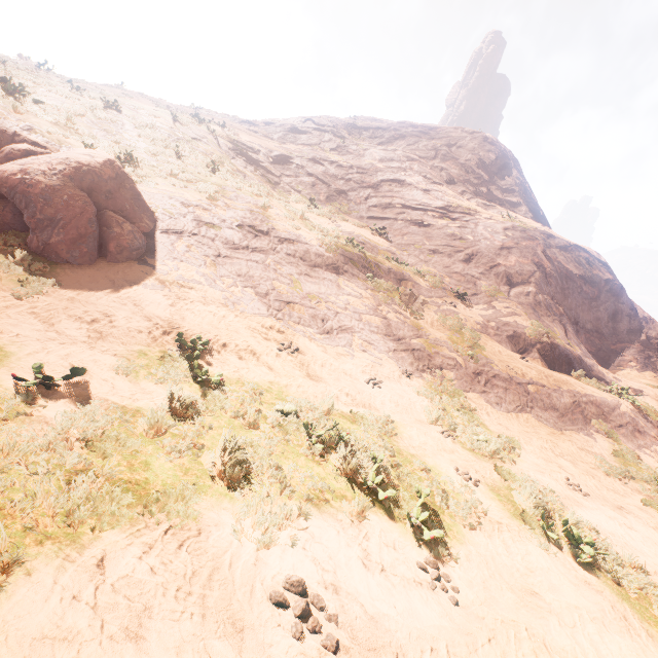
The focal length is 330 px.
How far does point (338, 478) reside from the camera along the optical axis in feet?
17.8

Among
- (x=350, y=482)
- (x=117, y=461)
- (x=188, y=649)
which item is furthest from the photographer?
(x=350, y=482)

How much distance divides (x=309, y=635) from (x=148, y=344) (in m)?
6.11

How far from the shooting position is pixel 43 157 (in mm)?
8992

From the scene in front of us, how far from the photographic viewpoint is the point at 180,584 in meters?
2.87

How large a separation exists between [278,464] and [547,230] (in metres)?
27.9

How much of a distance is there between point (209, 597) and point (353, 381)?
6.79m

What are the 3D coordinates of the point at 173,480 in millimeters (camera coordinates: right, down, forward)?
(-1944, 1892, 4105)

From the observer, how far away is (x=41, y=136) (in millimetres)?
11828

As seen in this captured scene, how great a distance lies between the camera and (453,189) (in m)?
30.4

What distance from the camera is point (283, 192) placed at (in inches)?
850

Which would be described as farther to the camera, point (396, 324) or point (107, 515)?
point (396, 324)

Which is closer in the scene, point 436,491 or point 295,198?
point 436,491

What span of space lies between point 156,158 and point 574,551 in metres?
19.1

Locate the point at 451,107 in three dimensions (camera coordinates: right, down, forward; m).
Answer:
(29.73, -53.62, 79.62)

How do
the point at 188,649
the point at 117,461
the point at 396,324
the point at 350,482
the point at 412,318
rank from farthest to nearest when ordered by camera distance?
the point at 412,318
the point at 396,324
the point at 350,482
the point at 117,461
the point at 188,649

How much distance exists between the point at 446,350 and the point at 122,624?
38.7 feet

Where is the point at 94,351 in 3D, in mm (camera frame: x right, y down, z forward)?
(-4477, 421, 6270)

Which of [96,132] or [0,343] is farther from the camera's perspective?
[96,132]

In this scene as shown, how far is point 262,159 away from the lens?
76.2ft

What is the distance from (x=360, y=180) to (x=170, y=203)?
1765cm

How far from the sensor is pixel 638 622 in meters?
4.84

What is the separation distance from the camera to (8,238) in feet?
27.0
